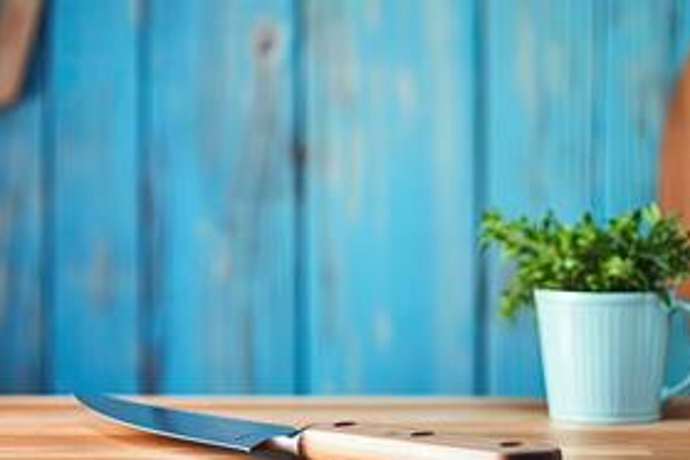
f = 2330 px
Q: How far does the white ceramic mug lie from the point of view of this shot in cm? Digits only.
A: 154
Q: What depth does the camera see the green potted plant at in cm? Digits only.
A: 153
